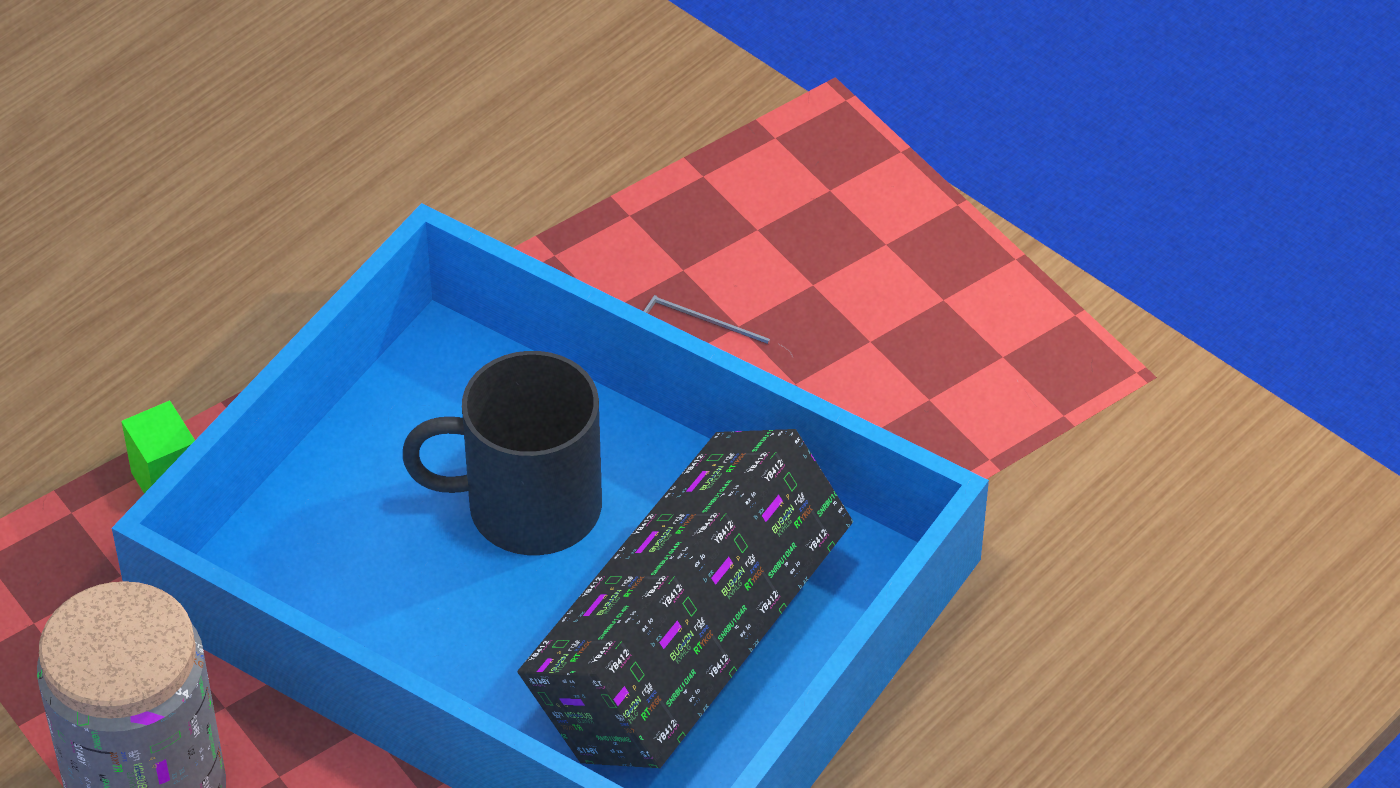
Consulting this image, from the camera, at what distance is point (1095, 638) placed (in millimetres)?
2049

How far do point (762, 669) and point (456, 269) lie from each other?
1.087 feet

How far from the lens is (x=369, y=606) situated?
2.059 metres

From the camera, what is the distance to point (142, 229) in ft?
7.400

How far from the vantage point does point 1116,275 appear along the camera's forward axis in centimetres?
338.3

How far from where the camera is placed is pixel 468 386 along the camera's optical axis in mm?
2045

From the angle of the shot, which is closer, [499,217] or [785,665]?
[785,665]

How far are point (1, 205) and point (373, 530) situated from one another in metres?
0.368

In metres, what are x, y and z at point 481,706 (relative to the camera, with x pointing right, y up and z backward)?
(-0.124, -0.178, -2.014)

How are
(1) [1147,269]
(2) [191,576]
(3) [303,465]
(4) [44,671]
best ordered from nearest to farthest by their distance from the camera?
(4) [44,671] < (2) [191,576] < (3) [303,465] < (1) [1147,269]

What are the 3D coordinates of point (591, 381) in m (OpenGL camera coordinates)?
(-0.063, 0.007, -2.048)

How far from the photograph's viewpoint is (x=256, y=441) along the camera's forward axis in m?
2.089

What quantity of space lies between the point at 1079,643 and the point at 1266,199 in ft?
4.848

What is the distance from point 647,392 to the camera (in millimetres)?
2146

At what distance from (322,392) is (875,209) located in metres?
0.383

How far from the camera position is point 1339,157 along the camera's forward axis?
348.4cm

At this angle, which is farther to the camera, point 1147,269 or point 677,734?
point 1147,269

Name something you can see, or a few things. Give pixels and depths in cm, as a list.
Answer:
- hex key (704, 318): 220.4 cm
- box (686, 598): 195.9 cm
